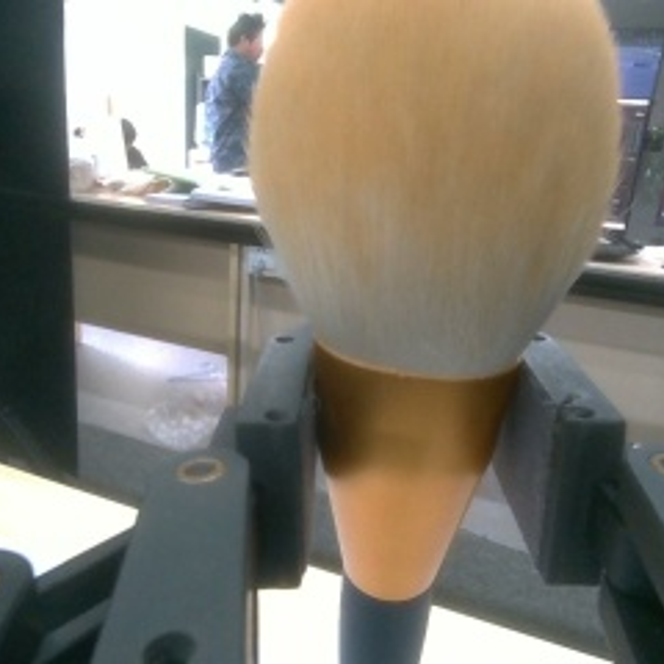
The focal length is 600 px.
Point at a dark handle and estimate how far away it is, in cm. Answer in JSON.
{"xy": [383, 629], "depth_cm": 11.0}
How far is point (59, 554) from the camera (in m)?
0.45
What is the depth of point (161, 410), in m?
2.14
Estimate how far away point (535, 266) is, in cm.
7.3
